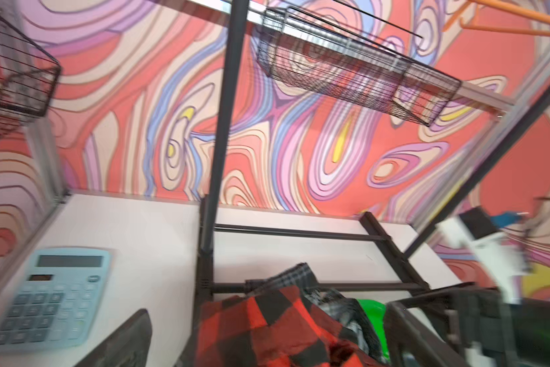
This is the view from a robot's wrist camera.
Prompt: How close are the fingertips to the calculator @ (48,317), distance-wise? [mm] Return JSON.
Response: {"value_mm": 421}

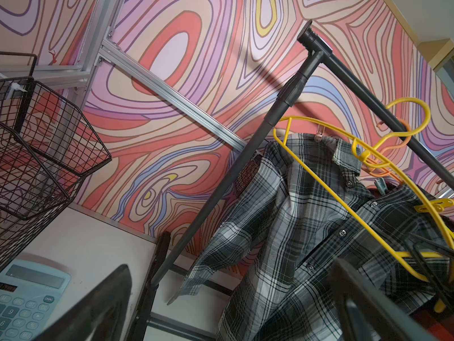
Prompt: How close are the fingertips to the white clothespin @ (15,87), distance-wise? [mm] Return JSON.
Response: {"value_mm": 384}

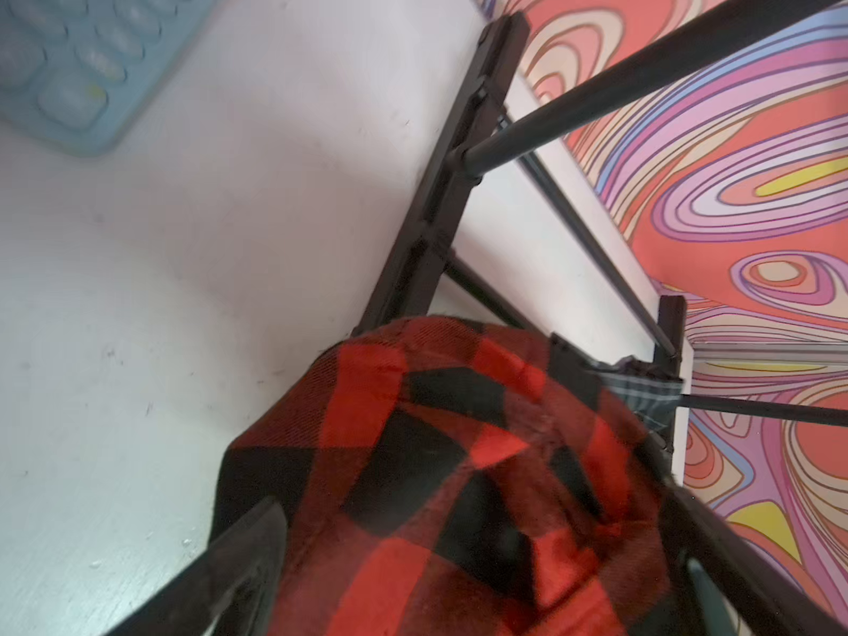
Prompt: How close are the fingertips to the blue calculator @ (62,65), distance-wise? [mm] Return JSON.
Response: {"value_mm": 244}

